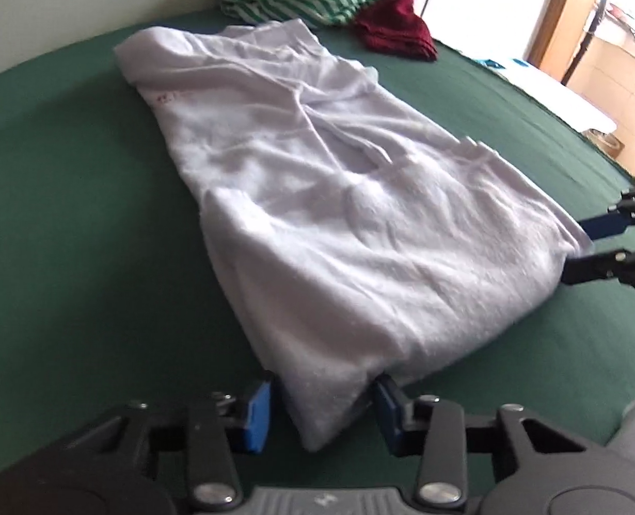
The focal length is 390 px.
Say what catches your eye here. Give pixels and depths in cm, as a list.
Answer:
- green table (33,233): 21.0 cm
- white garment (343,214): 20.2 cm

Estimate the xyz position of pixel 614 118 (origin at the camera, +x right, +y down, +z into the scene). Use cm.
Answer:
(182.6, -92.4, 178.3)

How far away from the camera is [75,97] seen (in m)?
0.341

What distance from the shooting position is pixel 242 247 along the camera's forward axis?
16.8 centimetres

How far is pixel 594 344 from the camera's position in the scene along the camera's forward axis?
0.202 m

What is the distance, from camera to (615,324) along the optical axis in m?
0.216

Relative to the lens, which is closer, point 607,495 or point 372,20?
point 607,495

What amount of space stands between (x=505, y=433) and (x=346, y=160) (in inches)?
8.49

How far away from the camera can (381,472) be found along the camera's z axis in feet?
0.474

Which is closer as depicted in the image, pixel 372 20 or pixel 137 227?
pixel 137 227

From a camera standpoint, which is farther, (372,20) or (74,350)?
(372,20)

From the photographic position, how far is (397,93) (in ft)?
1.280

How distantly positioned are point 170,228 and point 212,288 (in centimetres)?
5.5

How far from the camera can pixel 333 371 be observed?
5.44 inches

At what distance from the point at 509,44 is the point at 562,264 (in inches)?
49.96

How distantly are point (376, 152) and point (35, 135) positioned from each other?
12.44 inches

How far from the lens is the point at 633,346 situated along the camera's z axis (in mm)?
204

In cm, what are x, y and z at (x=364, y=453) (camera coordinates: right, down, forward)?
(2.0, 8.3, 14.9)
